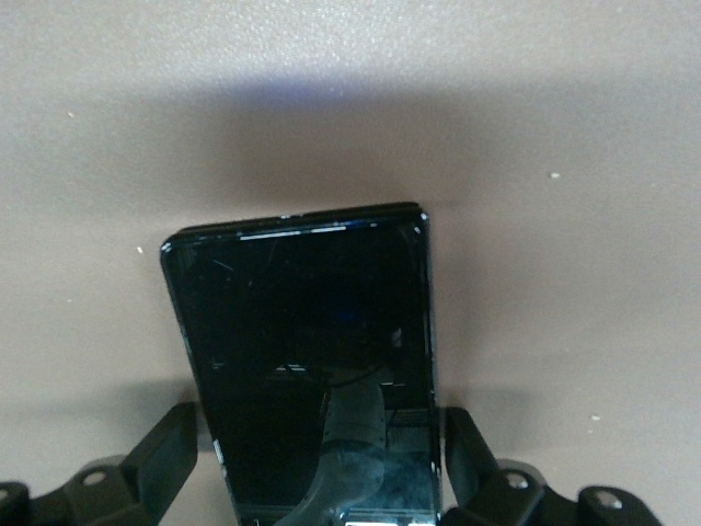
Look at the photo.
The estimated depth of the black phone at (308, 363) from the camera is 0.123 metres.
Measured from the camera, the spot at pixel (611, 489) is 0.097 metres away.
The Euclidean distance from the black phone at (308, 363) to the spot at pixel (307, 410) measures 0.017 metres.
